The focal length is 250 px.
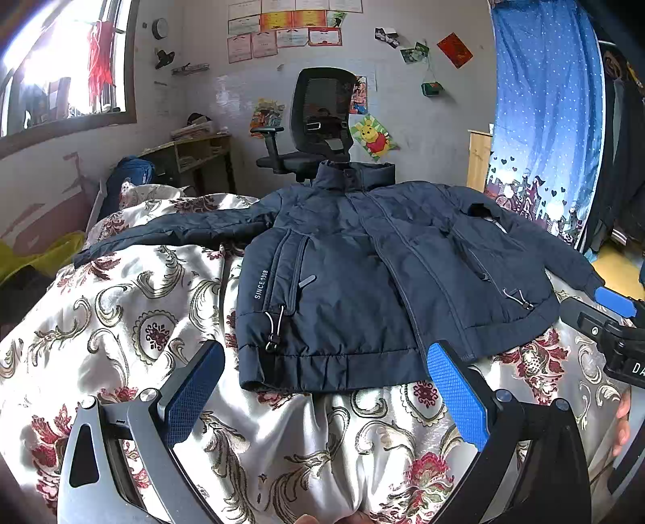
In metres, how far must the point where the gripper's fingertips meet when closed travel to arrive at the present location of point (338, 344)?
0.118

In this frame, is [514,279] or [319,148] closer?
[514,279]

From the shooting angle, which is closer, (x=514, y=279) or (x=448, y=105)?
(x=514, y=279)

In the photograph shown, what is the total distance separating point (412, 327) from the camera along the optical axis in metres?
0.263

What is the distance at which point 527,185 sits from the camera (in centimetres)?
76.3

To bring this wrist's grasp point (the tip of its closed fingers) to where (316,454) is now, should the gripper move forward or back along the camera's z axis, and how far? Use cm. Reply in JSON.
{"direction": "forward", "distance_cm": 2.8}

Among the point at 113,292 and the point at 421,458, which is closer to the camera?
the point at 421,458

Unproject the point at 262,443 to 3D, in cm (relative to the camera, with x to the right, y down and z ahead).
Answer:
(-4.5, 12.6, 14.4)

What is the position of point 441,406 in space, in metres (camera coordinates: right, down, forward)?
(0.121, 0.139, 0.204)

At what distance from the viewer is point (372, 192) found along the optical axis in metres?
0.644

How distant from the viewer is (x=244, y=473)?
118 millimetres

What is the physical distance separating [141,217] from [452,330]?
2.471 ft

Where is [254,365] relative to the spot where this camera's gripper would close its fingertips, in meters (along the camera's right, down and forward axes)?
(-0.061, 0.049, 0.069)

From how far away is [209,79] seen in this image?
4.574ft

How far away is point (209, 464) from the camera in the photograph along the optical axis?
0.364 ft

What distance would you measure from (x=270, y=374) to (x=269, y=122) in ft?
6.608

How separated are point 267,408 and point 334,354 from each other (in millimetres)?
85

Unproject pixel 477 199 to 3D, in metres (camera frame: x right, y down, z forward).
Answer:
(0.316, -0.147, 0.423)

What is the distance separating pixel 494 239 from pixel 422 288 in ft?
0.729

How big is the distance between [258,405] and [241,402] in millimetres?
15

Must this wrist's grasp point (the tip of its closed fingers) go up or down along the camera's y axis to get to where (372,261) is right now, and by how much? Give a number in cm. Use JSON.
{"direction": "up", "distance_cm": 4.7}

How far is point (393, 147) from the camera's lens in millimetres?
1909

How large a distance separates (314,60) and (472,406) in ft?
7.266

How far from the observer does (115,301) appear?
202mm

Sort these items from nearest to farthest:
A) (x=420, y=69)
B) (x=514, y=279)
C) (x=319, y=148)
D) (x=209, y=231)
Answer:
(x=514, y=279) < (x=209, y=231) < (x=319, y=148) < (x=420, y=69)

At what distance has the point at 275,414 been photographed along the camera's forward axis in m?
0.177

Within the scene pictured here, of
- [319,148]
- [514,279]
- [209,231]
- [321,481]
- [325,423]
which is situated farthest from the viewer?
[319,148]
